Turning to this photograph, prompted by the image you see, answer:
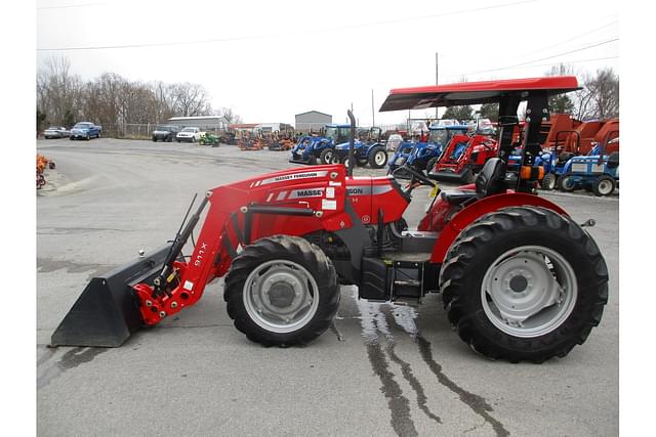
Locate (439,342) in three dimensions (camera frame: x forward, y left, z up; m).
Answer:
(4.19, -0.95, -1.06)

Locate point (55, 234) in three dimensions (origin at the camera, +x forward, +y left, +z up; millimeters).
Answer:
(9195, 5102, -307)

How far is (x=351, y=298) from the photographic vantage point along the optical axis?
5.44m

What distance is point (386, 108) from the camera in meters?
4.85

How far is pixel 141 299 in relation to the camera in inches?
167

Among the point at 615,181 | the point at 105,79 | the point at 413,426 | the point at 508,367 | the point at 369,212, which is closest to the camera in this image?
the point at 413,426

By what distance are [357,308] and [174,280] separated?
6.13 feet

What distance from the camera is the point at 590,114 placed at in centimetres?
4341

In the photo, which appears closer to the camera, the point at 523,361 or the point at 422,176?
the point at 523,361

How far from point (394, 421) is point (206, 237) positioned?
7.10ft

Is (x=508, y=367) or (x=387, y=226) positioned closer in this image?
(x=508, y=367)

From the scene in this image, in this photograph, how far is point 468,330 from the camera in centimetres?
376

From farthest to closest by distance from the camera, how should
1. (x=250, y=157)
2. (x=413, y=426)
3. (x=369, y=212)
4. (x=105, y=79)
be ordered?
(x=105, y=79) > (x=250, y=157) > (x=369, y=212) > (x=413, y=426)

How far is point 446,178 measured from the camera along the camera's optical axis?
5.03 m

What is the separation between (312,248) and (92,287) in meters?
1.84

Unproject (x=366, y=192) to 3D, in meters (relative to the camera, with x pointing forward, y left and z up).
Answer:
(4.46, -0.35, 0.23)

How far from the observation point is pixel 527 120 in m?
4.06

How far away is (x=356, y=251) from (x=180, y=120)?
66502 millimetres

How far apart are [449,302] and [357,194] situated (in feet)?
4.21

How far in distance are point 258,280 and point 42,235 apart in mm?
6938

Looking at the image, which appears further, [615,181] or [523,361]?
[615,181]

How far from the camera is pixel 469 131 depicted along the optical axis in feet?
73.9

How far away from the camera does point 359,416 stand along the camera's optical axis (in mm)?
3047
